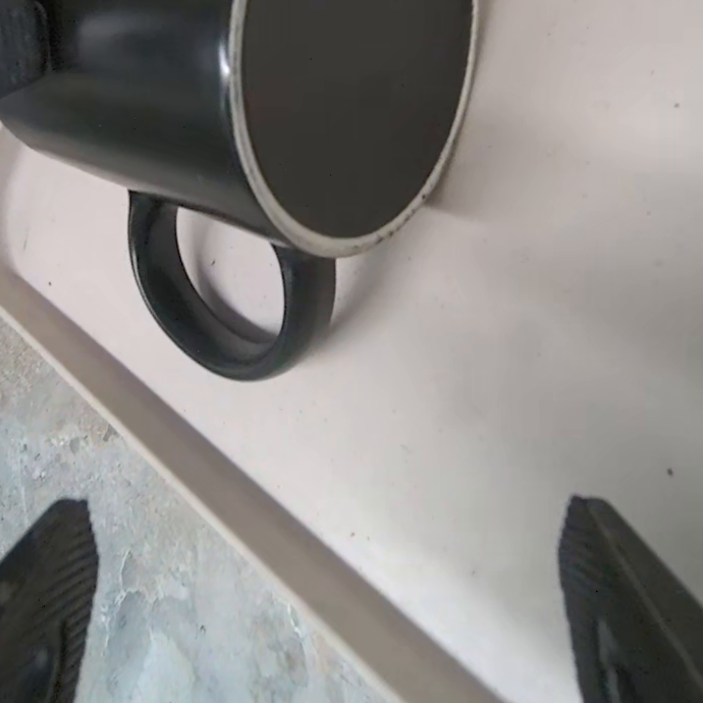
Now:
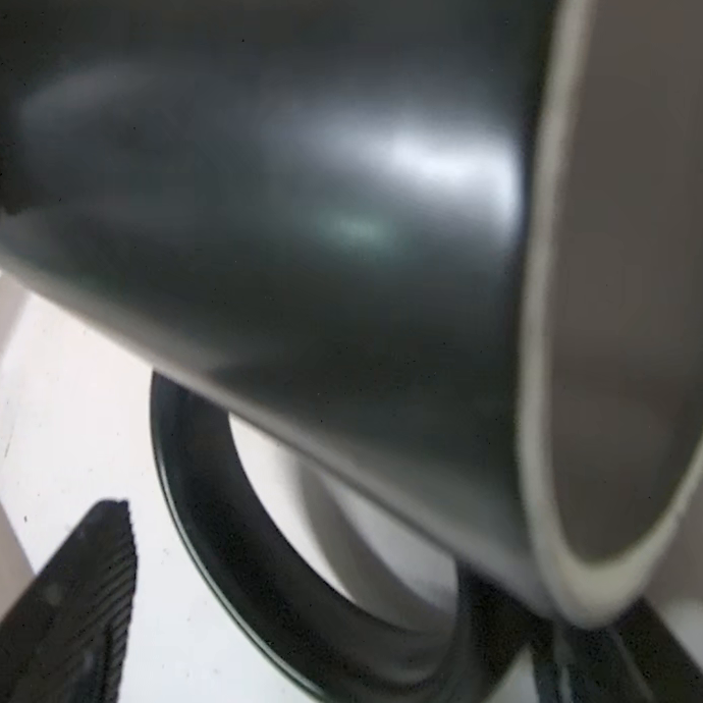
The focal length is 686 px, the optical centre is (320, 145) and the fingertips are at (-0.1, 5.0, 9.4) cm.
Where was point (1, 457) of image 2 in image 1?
[20, 252]
